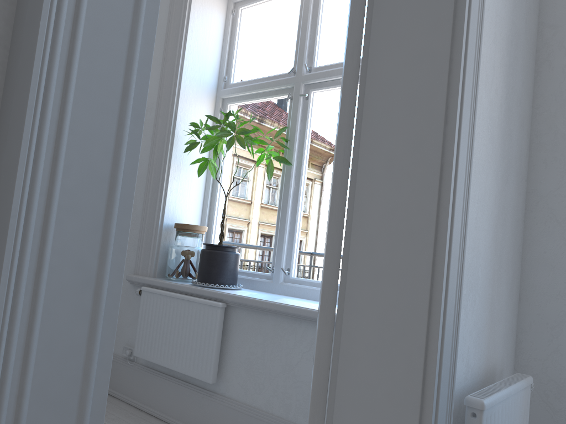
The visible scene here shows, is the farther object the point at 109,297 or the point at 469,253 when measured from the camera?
the point at 469,253

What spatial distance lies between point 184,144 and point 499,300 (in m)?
1.95

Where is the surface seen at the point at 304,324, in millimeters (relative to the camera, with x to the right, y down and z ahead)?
(95, 488, 2194)

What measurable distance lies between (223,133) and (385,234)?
5.57ft

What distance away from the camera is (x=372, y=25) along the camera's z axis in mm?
1191

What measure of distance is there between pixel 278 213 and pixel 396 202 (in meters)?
1.75

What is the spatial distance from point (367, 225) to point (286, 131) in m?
1.85

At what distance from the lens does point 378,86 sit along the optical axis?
116cm

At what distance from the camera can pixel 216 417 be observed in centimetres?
243

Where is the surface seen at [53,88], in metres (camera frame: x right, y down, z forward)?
(-0.18, -0.10, 0.38)

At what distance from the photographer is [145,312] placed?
2808 mm

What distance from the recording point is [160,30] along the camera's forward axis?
3.21 meters

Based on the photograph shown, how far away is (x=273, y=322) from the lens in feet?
7.57

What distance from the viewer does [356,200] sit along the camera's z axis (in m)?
1.16

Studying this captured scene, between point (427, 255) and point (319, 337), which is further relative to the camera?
point (319, 337)

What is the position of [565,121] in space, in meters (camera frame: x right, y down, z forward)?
(0.95, -0.32, 1.64)

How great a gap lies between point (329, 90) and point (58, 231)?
250 centimetres

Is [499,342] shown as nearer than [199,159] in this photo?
Yes

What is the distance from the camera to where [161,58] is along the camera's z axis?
3163 millimetres

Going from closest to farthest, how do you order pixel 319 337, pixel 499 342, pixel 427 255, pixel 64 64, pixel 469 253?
pixel 64 64 → pixel 427 255 → pixel 319 337 → pixel 469 253 → pixel 499 342

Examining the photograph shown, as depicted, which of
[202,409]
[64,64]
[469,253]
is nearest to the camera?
[64,64]

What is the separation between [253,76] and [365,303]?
2.32 m

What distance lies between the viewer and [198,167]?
9.70 ft
